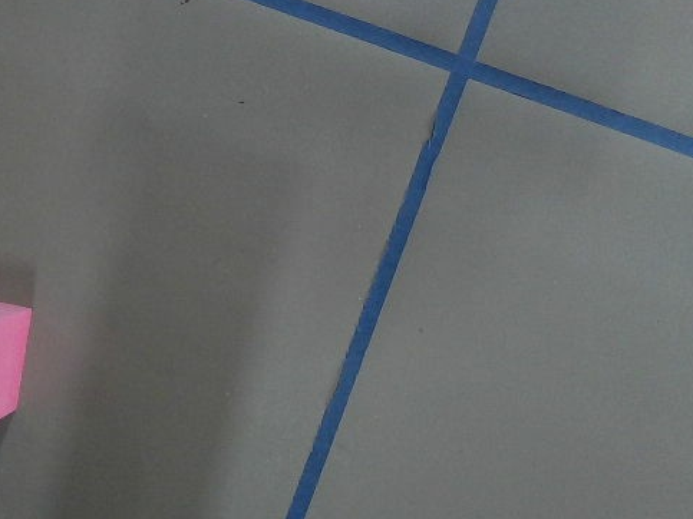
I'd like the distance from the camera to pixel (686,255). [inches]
14.8 inches
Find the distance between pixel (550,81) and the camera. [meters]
0.368 meters
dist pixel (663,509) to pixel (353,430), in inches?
7.1 inches
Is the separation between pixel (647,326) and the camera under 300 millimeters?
No
